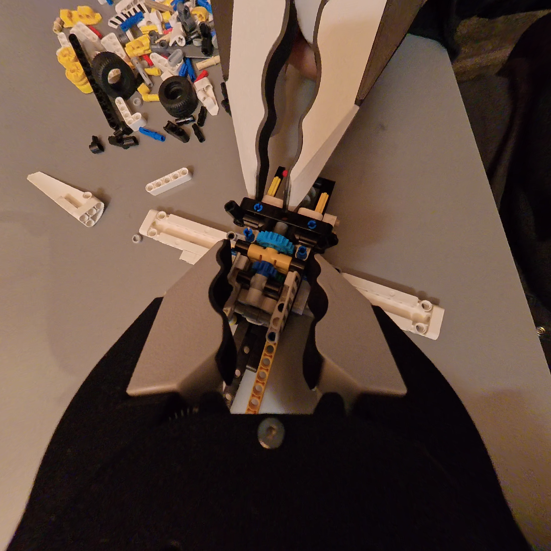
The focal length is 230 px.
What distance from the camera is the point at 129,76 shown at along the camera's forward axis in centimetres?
20.2

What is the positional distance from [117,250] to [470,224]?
281 mm

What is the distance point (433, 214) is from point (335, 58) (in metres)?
0.126

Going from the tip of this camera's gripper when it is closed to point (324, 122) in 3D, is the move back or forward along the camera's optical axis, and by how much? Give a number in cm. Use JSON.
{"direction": "back", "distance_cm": 3.9}

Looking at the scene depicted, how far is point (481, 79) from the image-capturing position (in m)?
0.270

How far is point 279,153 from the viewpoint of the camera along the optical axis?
0.192 m

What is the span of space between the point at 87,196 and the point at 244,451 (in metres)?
0.239

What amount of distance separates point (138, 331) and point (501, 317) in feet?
0.718

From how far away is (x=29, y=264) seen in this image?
0.208 m

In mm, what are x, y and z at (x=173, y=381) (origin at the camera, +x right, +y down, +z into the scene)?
(-28, 29, 64)

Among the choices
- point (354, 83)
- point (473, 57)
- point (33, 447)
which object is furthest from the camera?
point (473, 57)

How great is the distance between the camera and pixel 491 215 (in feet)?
0.550

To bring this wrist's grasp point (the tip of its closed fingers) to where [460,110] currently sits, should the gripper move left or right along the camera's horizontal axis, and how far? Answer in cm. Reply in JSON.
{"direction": "right", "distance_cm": 14.3}

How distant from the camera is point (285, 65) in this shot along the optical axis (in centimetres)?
15.5

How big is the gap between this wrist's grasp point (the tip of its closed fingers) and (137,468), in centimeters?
12.3

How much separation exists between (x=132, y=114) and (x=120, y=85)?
0.027 meters

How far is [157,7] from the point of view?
212 mm

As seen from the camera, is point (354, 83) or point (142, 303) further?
point (142, 303)

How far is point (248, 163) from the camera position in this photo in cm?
13.1

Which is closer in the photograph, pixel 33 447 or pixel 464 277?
pixel 464 277

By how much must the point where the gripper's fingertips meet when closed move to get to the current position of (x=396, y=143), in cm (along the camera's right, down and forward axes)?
(9.5, -9.0, 2.9)

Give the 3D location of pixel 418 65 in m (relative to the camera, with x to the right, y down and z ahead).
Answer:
(0.115, -0.169, 0.186)

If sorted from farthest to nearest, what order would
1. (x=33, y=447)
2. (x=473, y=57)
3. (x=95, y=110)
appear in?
(x=473, y=57) → (x=95, y=110) → (x=33, y=447)

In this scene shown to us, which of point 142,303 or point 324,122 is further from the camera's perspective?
point 142,303

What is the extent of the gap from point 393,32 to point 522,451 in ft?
0.811

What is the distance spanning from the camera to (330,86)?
10.8cm

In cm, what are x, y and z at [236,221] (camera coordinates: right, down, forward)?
(-2.3, -3.2, 13.7)
